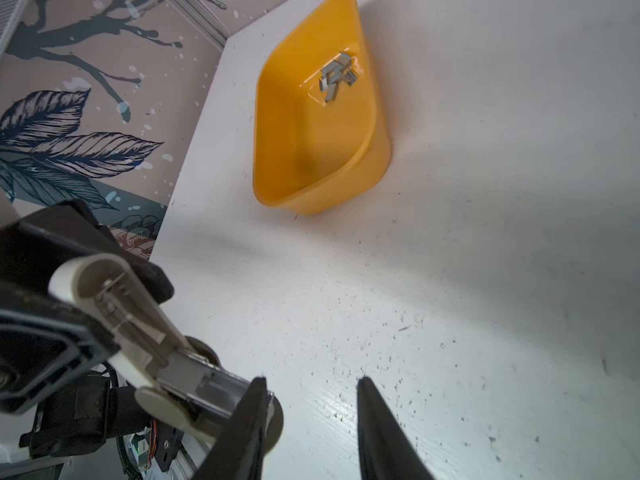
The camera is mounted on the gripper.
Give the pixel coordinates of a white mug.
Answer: not in this picture
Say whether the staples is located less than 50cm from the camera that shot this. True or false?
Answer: true
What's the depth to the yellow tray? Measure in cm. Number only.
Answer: 26.0
